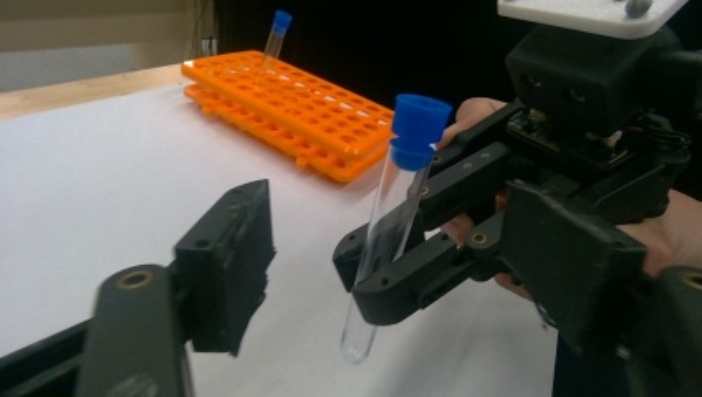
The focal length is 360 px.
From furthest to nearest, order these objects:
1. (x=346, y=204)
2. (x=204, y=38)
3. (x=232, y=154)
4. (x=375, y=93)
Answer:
(x=204, y=38) → (x=375, y=93) → (x=232, y=154) → (x=346, y=204)

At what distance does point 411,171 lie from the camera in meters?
0.112

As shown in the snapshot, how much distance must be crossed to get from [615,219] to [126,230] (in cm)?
29.0

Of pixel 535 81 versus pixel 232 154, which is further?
pixel 232 154

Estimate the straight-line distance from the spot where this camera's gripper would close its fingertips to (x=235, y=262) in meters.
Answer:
0.050

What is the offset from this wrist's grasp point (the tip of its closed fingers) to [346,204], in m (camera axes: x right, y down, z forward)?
(-0.013, 0.004, 0.230)

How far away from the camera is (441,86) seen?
3.374 feet

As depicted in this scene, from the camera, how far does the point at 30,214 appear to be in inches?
9.95

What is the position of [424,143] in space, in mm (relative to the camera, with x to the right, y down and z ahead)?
(22, -16, 107)

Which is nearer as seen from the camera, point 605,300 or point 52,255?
point 605,300

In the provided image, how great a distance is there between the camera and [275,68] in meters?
0.448

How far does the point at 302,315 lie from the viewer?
0.236 metres

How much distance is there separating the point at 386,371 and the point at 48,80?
217.8cm

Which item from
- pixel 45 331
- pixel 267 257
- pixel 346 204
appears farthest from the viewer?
pixel 346 204

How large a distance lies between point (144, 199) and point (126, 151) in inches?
2.96

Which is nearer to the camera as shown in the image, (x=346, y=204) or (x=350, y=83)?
(x=346, y=204)

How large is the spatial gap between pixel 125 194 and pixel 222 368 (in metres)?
0.174

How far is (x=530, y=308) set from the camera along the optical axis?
0.924ft

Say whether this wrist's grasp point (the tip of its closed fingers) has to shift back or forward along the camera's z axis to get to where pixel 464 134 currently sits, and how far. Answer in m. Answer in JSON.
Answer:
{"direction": "forward", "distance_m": 0.052}

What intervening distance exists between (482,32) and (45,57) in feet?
6.249

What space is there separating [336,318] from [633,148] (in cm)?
18.5

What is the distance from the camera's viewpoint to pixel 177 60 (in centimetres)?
177.6

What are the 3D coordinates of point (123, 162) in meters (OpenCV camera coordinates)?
(-0.203, -0.032, 0.319)

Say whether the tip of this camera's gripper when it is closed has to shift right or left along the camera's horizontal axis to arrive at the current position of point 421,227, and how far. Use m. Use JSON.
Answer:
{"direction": "right", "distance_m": 0.019}

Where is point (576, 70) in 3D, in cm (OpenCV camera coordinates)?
(7.3, -4.2, 11.6)

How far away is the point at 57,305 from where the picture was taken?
206mm

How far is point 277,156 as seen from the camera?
1.250 ft
